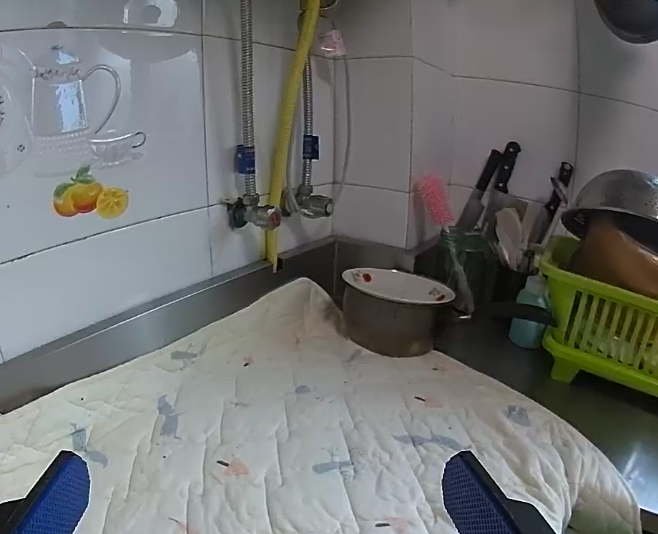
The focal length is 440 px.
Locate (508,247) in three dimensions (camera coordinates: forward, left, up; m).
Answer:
(0.802, -0.347, 0.045)

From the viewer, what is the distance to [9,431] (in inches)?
13.42

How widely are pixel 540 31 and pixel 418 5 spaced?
282mm

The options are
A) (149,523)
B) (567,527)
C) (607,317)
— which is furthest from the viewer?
(607,317)

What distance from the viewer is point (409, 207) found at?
0.794m

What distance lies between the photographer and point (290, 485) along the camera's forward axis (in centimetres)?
39.8

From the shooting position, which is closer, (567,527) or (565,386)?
(567,527)

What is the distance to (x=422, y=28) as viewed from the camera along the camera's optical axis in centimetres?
71.9

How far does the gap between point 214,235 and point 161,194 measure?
116mm

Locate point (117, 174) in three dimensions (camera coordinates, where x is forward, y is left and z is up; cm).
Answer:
(47.1, 24.3, 11.7)

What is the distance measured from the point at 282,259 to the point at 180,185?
23.8cm

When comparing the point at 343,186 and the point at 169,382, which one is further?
the point at 343,186

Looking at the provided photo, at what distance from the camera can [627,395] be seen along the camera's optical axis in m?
0.583

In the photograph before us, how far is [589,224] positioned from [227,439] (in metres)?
0.602

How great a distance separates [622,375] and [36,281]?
0.784 metres

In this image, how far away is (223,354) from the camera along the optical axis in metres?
0.613

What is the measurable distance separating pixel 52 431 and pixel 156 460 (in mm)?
126

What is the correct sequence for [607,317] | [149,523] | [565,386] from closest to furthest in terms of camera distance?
1. [149,523]
2. [607,317]
3. [565,386]

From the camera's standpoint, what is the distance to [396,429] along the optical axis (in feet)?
1.615

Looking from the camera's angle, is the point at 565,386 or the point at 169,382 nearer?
the point at 169,382

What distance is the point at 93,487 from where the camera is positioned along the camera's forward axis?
1.178 feet

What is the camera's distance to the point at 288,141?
66.0 cm

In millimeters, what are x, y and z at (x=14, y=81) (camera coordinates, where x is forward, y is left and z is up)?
(335, 303, 204)
